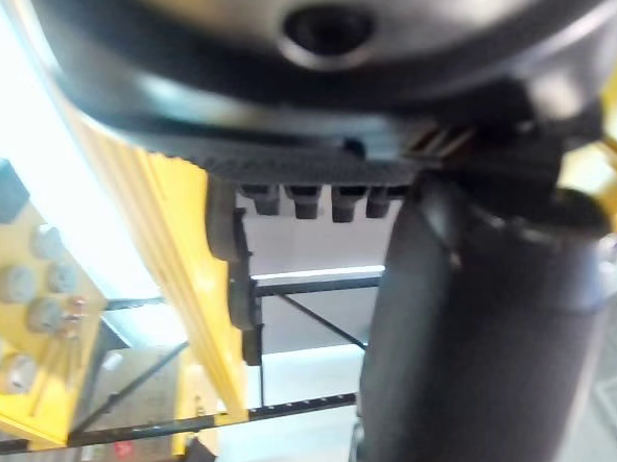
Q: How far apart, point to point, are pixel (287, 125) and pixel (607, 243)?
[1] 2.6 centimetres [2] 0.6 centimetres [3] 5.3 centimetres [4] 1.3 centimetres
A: 3
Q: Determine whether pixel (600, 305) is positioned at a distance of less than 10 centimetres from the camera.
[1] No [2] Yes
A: 2
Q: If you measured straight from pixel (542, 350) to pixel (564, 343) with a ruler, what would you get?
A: 0.3 centimetres.
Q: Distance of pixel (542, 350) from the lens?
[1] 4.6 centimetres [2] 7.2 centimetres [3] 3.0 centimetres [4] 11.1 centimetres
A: 1
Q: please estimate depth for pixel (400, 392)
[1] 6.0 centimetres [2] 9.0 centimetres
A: 1
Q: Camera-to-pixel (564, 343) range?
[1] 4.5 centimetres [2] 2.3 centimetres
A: 1
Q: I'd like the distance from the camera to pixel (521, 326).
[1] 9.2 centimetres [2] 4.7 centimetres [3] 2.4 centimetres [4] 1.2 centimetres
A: 2
